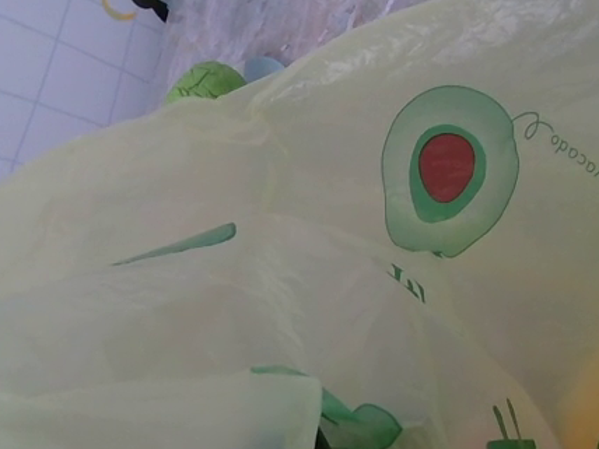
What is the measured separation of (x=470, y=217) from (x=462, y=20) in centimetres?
7.9

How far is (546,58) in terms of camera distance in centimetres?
21.6

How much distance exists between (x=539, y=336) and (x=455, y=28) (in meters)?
0.125

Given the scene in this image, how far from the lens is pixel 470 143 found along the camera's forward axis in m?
0.219

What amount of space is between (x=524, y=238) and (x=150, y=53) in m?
0.718

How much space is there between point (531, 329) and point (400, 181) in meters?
0.076

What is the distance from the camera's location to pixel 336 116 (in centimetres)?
23.2

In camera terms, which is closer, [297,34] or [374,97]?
[374,97]

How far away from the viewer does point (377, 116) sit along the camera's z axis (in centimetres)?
22.8

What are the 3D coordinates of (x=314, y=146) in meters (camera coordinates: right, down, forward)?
(0.006, -0.033, 0.234)

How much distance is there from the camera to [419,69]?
0.225 metres

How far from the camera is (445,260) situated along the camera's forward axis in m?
0.224

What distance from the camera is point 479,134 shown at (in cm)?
21.8

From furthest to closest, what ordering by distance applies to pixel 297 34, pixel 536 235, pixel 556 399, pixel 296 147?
pixel 297 34, pixel 296 147, pixel 536 235, pixel 556 399

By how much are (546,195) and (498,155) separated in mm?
23

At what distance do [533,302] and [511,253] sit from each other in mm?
21

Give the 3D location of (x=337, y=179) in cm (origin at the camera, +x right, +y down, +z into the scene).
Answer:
(1.6, -1.9, 23.3)

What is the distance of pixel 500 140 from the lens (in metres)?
0.218

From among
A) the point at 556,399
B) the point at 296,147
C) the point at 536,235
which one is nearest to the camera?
the point at 556,399

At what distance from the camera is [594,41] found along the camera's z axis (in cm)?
21.0

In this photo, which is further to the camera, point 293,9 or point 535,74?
point 293,9

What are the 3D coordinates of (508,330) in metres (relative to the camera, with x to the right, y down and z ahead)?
(0.081, 0.041, 0.212)

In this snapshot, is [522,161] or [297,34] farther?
[297,34]
